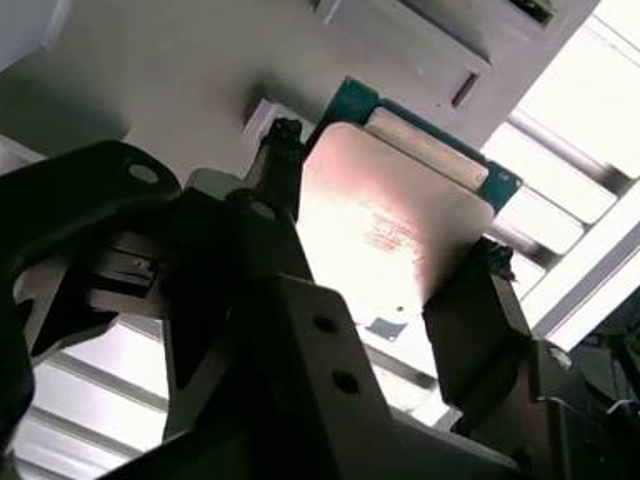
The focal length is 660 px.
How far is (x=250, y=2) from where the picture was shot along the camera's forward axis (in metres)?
0.212

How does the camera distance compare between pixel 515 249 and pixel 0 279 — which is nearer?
pixel 0 279

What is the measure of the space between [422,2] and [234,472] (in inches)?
6.90

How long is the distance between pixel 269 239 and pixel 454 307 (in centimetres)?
5.9

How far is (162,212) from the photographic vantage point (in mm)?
106

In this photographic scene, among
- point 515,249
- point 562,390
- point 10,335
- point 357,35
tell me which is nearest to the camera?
point 10,335

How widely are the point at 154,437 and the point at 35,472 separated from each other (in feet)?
0.239

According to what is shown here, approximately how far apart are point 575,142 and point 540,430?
0.557 ft

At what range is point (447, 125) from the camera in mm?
229

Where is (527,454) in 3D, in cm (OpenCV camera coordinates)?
(3.0, 3.1, 9.4)

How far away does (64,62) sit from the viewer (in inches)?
8.80

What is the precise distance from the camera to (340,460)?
6.6 centimetres

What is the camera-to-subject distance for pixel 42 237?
0.085 m

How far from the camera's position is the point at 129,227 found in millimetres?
102

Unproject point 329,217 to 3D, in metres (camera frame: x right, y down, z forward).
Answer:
(0.002, -0.005, 0.142)

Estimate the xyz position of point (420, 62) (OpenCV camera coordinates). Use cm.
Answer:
(3.2, -5.5, 20.9)

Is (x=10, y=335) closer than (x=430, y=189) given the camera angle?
Yes

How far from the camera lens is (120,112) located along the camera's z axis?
23.2 cm

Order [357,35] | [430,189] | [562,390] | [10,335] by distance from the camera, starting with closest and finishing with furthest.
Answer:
[10,335], [562,390], [430,189], [357,35]

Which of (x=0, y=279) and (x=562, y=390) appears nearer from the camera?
(x=0, y=279)

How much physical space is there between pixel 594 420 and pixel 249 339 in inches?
2.33

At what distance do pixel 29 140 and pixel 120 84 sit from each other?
1.62 inches

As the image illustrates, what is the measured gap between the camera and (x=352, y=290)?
152 mm
